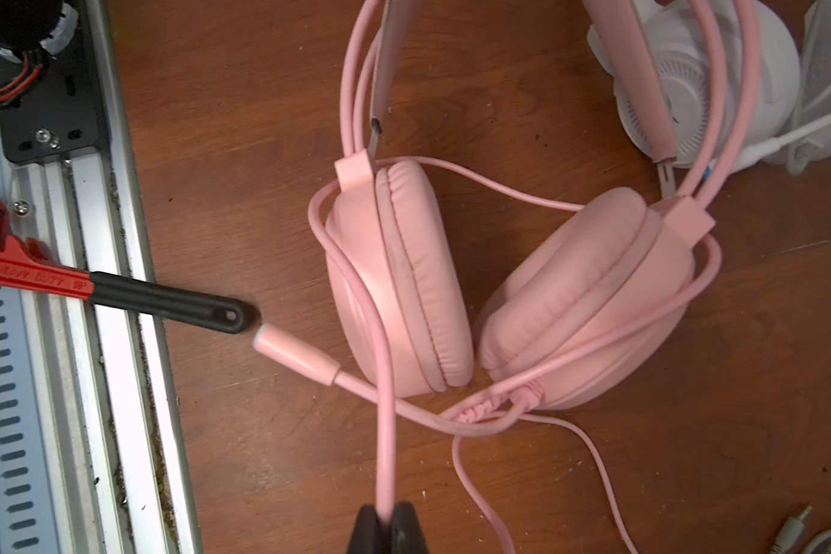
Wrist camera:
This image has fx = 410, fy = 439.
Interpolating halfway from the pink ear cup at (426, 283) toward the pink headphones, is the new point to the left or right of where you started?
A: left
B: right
B
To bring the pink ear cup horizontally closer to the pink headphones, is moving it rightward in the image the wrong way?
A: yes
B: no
B
